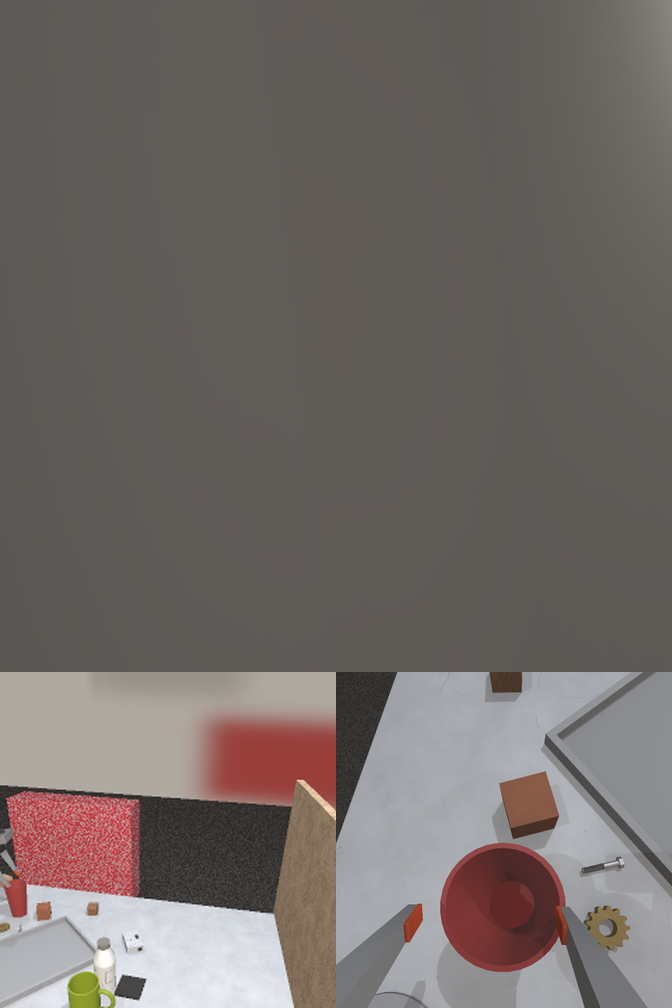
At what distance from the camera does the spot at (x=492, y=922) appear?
approx. 237 millimeters
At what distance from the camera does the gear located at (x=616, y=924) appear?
approx. 235 millimeters
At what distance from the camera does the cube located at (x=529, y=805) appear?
approx. 233 millimeters
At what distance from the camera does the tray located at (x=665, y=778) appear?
approx. 268 millimeters
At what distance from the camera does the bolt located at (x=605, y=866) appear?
approx. 250 millimeters
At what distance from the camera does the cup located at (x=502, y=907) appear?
approx. 252 millimeters
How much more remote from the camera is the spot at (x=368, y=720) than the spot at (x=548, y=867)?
approx. 1013 millimeters
